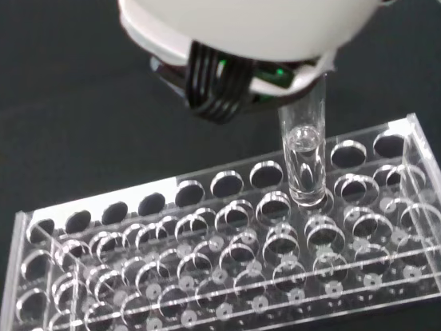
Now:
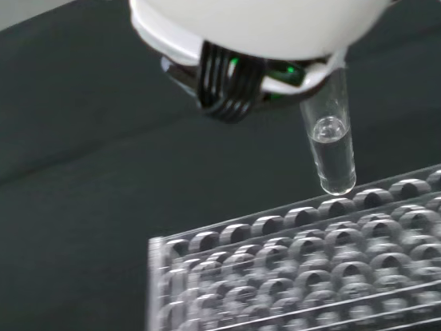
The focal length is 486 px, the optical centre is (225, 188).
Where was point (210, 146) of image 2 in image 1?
[112, 117]
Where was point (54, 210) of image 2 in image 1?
out of view
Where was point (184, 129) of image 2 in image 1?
[85, 97]
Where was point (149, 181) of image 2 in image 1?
[39, 154]
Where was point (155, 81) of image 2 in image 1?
[60, 43]
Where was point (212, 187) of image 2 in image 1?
[109, 162]
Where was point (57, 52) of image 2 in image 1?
out of view
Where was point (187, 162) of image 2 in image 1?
[84, 134]
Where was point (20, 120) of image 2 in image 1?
out of view
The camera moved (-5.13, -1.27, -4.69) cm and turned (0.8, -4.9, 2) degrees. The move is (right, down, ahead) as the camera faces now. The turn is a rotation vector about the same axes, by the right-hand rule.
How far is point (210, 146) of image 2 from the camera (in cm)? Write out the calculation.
Match in image 1: (112, 117)
Lens distortion: small
Corrected for the turn = (112, 117) rotated by (-0.8, 4.9, -2) degrees = (153, 128)
Shift in x = 153 - 210 = -57 px
Pixels from centre = 153 - 225 = -72 px
Depth = (focal length * move right - pixels from centre * move ahead) / shift = (486 * (-5.13) - (-72) * (-4.69)) / (-57) = (-2493.18 - 337.68) / (-57) = -2830.86 / (-57) = 49.7 cm
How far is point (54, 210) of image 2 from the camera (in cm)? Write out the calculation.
Match in image 1: out of view, so can't triangulate
Depth ~ 52.4 cm
